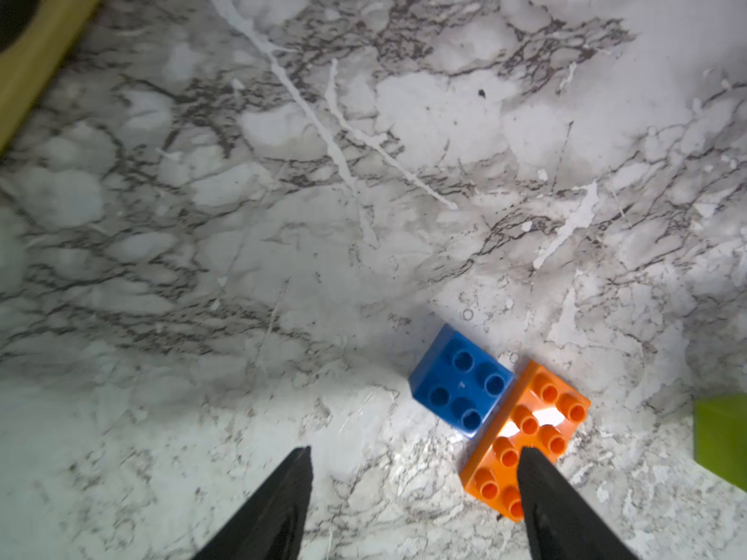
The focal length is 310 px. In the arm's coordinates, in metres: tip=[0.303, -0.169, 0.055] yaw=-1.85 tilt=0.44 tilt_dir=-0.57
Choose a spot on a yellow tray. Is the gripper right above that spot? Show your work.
Yellow tray: pixel (59, 18)
Going straight down, the gripper lands at: (397, 400)
Error right in the picture ≈ -0.117 m
Error up in the picture ≈ 0.138 m
Picture right, in the arm's axes = (cos(yaw), sin(yaw)) = (cos(-1.85), sin(-1.85)) = (-0.276, -0.961)
Picture up, in the arm's axes = (-sin(yaw), cos(yaw)) = (0.961, -0.276)
Move = error right × picture right + error up × picture up = -0.117 × (-0.276, -0.961) + 0.138 × (0.961, -0.276) = (0.165, 0.074) m
New position = tip + move = (0.303, -0.169) + (0.165, 0.074) = (0.468, -0.095) m
Length of the move = √(0.165² + 0.074²) = 0.181 m
Lined up (within 0.02 m)? 0.181 ≥ 0.02, so no
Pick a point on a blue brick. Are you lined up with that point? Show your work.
Blue brick: pixel (458, 380)
Going straight down, the gripper lands at: (397, 400)
Error right in the picture ≈ 0.023 m
Error up in the picture ≈ 0.013 m
Picture right, in the arm's axes = (cos(yaw), sin(yaw)) = (cos(-1.85), sin(-1.85)) = (-0.276, -0.961)
Picture up, in the arm's axes = (-sin(yaw), cos(yaw)) = (0.961, -0.276)
Move = error right × picture right + error up × picture up = 0.023 × (-0.276, -0.961) + 0.013 × (0.961, -0.276) = (0.006, -0.026) m
New position = tip + move = (0.303, -0.169) + (0.006, -0.026) = (0.309, -0.195) m
Length of the move = √(0.006² + (-0.026)²) = 0.027 m
Lined up (within 0.02 m)? 0.027 ≥ 0.02, so no
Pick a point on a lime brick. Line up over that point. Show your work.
Lime brick: pixel (738, 423)
Going straight down, the gripper lands at: (397, 400)
Error right in the picture ≈ 0.152 m
Error up in the picture ≈ -0.011 m
Picture right, in the arm's axes = (cos(yaw), sin(yaw)) = (cos(-1.85), sin(-1.85)) = (-0.276, -0.961)
Picture up, in the arm's axes = (-sin(yaw), cos(yaw)) = (0.961, -0.276)
Move = error right × picture right + error up × picture up = 0.152 × (-0.276, -0.961) + (-0.011) × (0.961, -0.276) = (-0.053, -0.143) m
New position = tip + move = (0.303, -0.169) + (-0.053, -0.143) = (0.250, -0.312) m
Length of the move = √((-0.053)² + (-0.143)²) = 0.153 m
Lined up before the move (within 0.02 m)? 0.153 ≥ 0.02, so no
